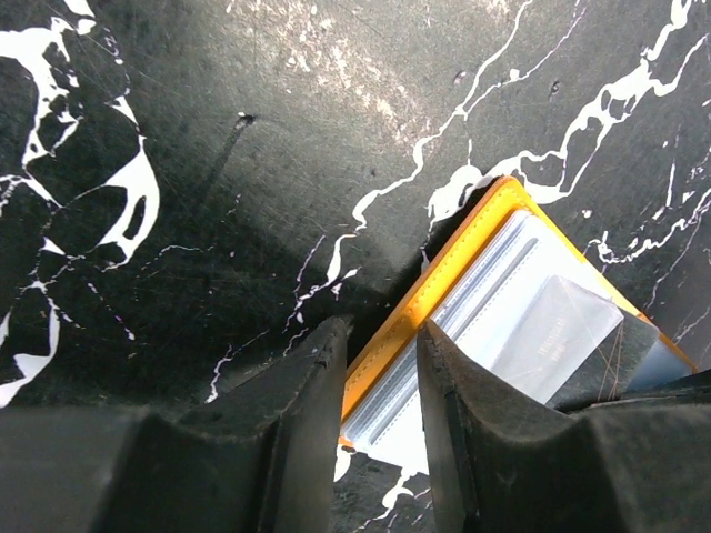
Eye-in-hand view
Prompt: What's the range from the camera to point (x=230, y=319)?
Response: 5.4 inches

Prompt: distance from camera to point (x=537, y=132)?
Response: 5.8 inches

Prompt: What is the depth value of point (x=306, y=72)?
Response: 4.7 inches

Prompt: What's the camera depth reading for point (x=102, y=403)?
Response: 5.3 inches

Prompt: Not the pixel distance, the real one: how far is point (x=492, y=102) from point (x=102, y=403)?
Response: 5.5 inches

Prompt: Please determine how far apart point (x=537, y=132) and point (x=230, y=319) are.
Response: 4.3 inches

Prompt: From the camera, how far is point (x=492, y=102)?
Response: 5.5 inches

